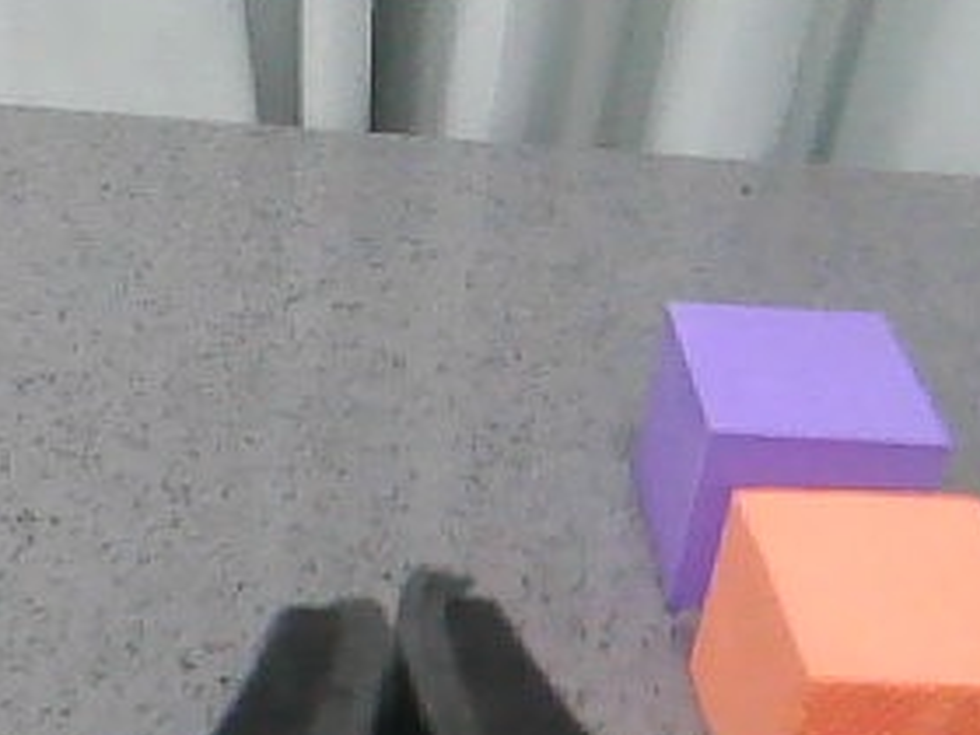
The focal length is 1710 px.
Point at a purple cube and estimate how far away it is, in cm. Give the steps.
Pixel: (775, 397)
Edge pixels: (637, 477), (901, 347)
Apparent size = √((901 - 637)² + (477 - 347)²) = 294 px
Real size ≈ 7.9 cm
Distance = focal length · real size / apparent size = 1710 · 7.9 / 294 = 45.9 cm
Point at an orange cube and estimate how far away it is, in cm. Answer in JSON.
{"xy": [876, 624], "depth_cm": 36.5}
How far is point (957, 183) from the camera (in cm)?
67.9
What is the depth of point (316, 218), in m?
0.610
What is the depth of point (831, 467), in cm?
42.9
